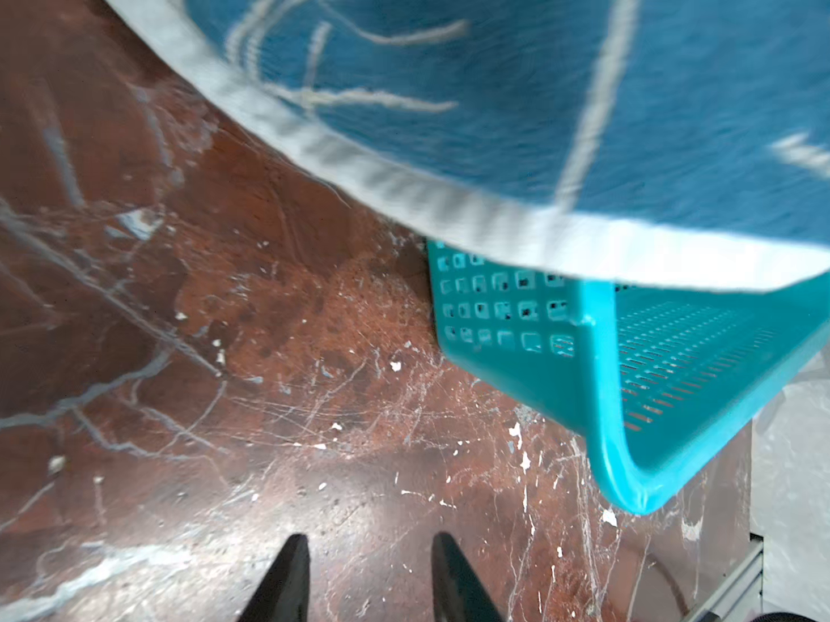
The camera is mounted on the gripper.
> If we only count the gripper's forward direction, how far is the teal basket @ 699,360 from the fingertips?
Projected onto the approach axis, the distance from the fingertips to the teal basket @ 699,360 comes to 14.4 cm.
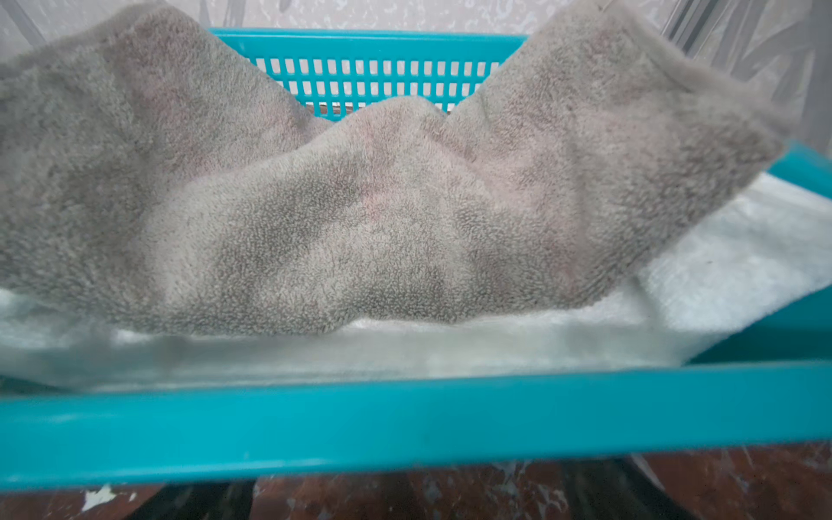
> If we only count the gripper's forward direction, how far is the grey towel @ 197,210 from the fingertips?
Projected onto the approach axis, the distance from the fingertips to the grey towel @ 197,210 comes to 4.3 cm.
